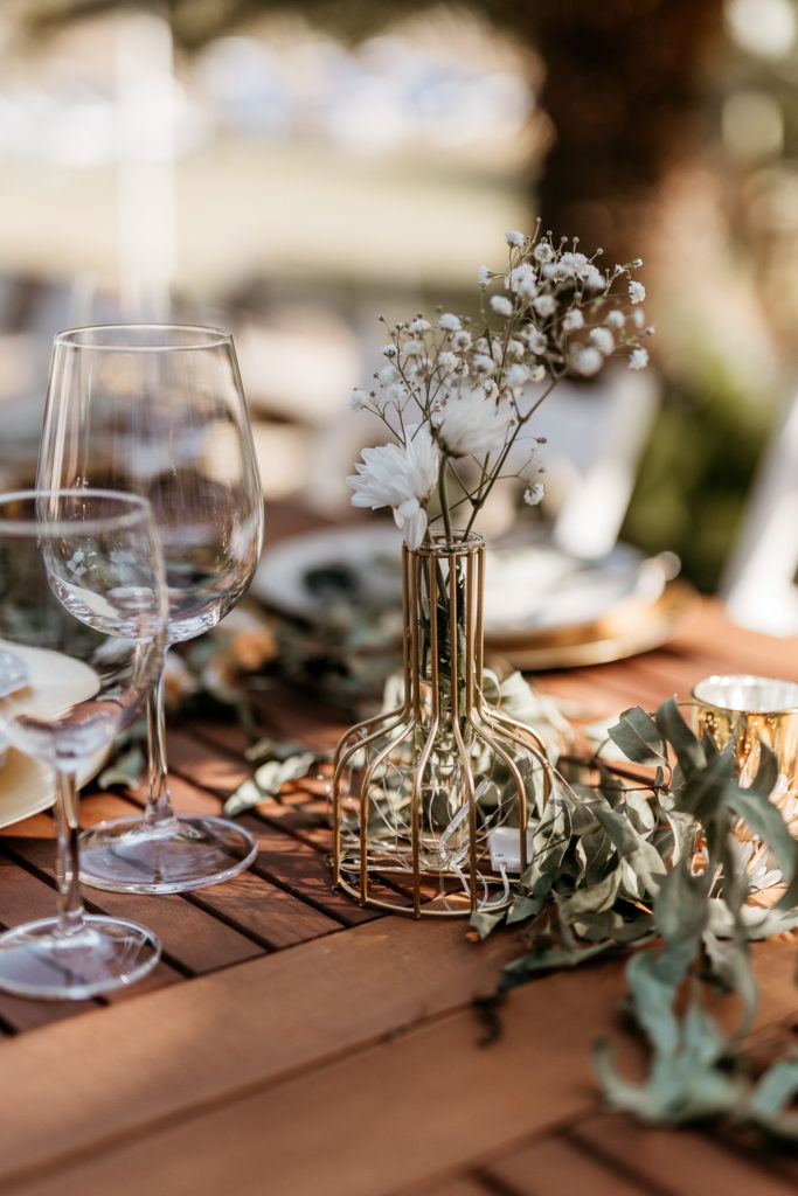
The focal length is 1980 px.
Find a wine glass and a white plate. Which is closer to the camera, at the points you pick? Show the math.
Wine glass: at (201, 526), depth ≈ 77.9 cm
White plate: at (507, 578), depth ≈ 110.3 cm
Depths: 77.9 < 110.3
Closer: wine glass
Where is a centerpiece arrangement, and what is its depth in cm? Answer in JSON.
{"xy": [438, 487], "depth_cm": 75.5}
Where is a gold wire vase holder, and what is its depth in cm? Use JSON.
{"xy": [437, 759], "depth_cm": 78.3}
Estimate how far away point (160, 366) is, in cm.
77.1
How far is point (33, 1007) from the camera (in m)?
0.683
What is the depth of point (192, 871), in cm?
78.1
